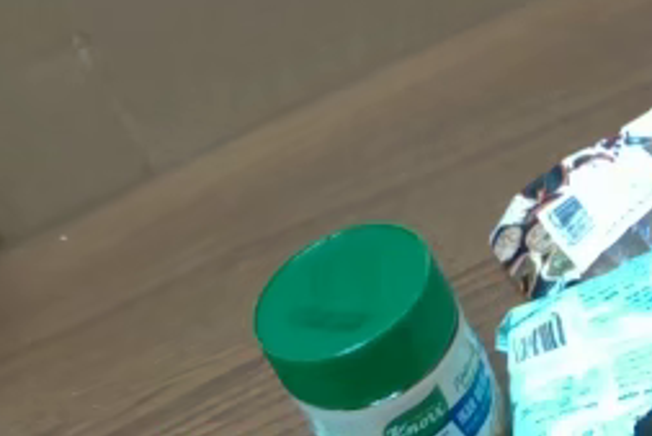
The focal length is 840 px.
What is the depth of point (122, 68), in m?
0.637
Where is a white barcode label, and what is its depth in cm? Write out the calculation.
Pixel: (617, 184)
Opposite edges: (555, 243), (650, 154)
Size in the image = sqrt((650 - 555)^2 + (243 - 154)^2) = 130 px
Actual size ≈ 5.0 cm
Distance = focal length * actual size / size in the image = 840 * 5.0 / 130 = 32.3 cm
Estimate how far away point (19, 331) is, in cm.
56.0
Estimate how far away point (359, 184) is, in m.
0.502
